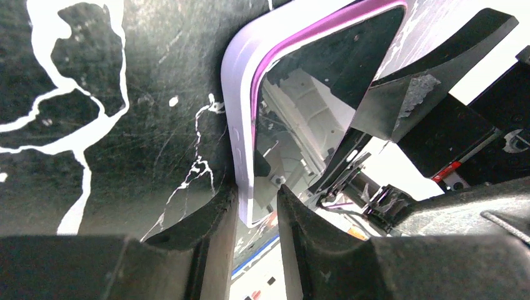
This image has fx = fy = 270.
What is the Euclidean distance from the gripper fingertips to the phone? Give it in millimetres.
80 millimeters
